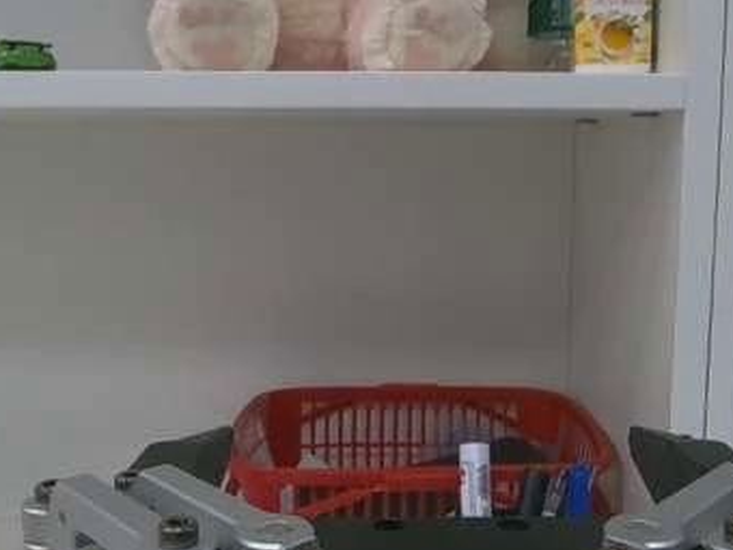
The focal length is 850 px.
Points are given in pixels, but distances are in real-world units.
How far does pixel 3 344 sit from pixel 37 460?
0.101 meters

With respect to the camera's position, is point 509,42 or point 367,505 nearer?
point 367,505

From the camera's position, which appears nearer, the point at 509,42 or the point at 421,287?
the point at 509,42

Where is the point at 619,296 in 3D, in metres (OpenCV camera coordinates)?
(0.164, 0.014, 0.549)

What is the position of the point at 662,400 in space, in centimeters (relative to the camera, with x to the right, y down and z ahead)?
(16.4, 6.9, 46.7)

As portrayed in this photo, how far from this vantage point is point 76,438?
708 millimetres

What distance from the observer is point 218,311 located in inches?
27.17

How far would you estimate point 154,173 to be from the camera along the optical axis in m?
0.673

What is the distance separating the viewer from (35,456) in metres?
0.710

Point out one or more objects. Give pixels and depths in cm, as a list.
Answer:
- tiny green car [11,57]: 48.9 cm

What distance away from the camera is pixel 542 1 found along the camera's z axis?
517 mm

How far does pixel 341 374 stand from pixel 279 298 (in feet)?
0.262

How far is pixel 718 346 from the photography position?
44.6cm

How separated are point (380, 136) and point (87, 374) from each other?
305 mm

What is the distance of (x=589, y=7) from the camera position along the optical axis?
465mm

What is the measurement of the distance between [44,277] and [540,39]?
42.7 cm

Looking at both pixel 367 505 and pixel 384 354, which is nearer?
pixel 367 505

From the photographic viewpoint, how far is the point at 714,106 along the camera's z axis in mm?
427
